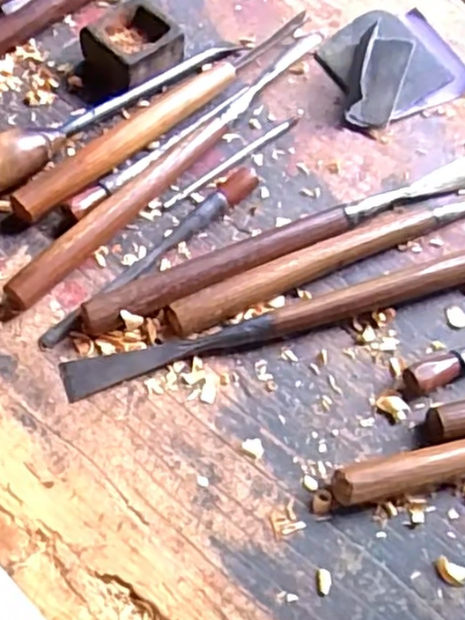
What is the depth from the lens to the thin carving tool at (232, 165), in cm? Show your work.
Edges: (162, 211), (297, 117)
Real size across the line of sight ≈ 9.7 cm
Apparent size = √((297 - 162)² + (211 - 117)²) = 165 px
Focal length ≈ 690 px
Distance = focal length × real size / apparent size = 690 × 9.7 / 165 = 40.6 cm
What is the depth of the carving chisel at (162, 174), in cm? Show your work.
Edges: (5, 306), (321, 37)
Real size across the line of sight ≈ 23.8 cm
Apparent size = √((321 - 5)² + (306 - 37)²) = 415 px
Distance = focal length × real size / apparent size = 690 × 23.8 / 415 = 39.6 cm
